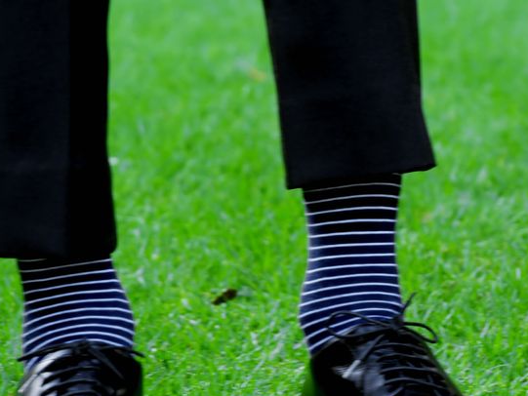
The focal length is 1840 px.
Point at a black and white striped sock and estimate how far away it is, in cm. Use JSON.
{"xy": [350, 257], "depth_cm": 135.6}
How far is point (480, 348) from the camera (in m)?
1.561
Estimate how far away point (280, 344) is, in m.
1.581
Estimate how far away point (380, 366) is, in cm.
130.5
